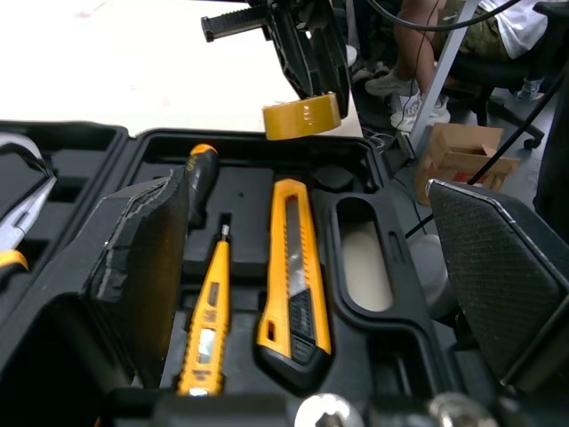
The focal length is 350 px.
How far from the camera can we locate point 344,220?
0.252 m

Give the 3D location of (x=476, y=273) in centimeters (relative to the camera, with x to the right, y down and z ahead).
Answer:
(4.3, 1.4, 7.7)

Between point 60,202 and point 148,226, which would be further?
point 60,202

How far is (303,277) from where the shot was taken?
0.648 feet

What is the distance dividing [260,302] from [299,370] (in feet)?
0.153

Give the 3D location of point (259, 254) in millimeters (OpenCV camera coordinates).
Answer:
(-15, 25, 209)

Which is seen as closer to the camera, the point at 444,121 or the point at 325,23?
the point at 325,23

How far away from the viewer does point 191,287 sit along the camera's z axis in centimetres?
20.8

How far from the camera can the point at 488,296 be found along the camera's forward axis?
7.3 centimetres

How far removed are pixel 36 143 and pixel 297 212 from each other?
0.214 metres

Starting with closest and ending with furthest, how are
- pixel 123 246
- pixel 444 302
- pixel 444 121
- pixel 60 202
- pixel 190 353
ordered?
pixel 123 246, pixel 190 353, pixel 60 202, pixel 444 302, pixel 444 121

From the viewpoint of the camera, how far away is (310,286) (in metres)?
0.193

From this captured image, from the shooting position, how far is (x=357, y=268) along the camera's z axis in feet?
0.763

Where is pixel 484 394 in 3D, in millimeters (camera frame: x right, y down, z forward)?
(90, 81, 152)

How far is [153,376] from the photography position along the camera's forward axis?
7.0 centimetres

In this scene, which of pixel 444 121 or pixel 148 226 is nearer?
pixel 148 226

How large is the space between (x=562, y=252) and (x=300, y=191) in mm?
195

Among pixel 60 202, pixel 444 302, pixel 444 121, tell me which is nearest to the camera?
pixel 60 202

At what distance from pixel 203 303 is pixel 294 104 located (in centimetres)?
12.4

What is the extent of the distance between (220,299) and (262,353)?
0.038 m

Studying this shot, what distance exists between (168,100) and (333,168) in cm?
20.2

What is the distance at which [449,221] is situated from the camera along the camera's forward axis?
90mm

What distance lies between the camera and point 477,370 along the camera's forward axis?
0.160m
